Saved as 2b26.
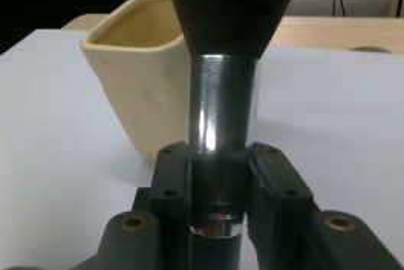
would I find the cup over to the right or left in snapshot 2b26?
left
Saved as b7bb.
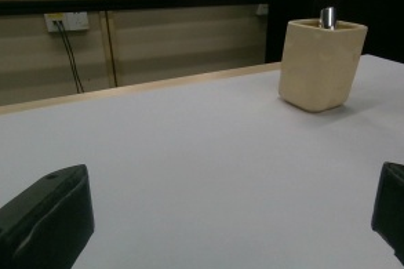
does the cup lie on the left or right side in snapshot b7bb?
right
